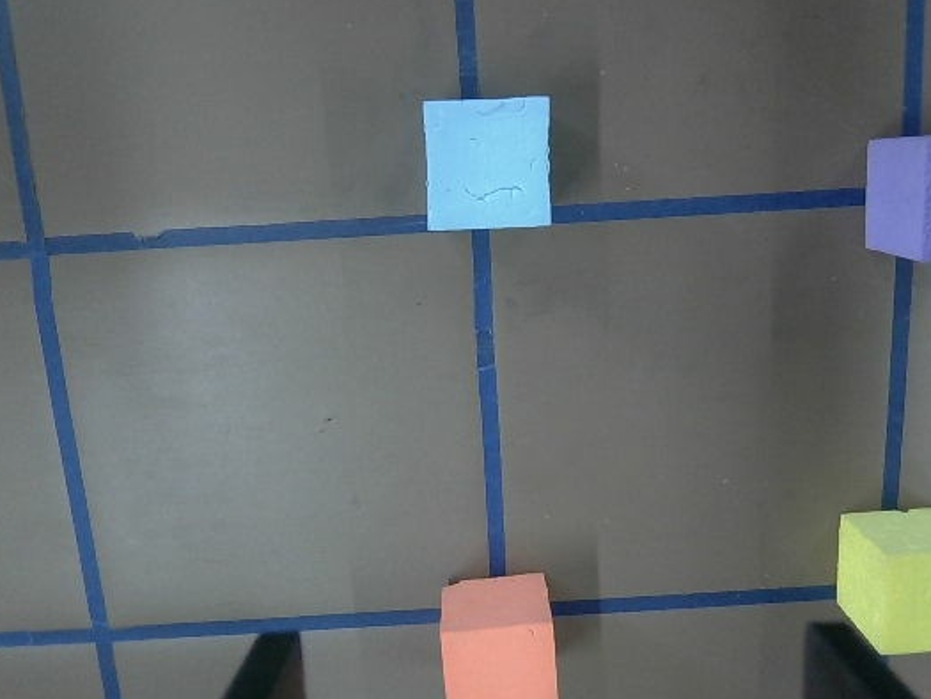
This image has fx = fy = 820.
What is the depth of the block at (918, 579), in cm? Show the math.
Actual size ≈ 8.1 cm
Endpoints: (918, 510), (918, 651)
Size in the image = 651 - 510 = 141 px
Distance from the camera = focal length × actual size / size in the image = 820 × 8.1 / 141 = 47.1 cm
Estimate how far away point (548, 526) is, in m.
0.49
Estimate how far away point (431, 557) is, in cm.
49.7
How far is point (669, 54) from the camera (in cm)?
43.7
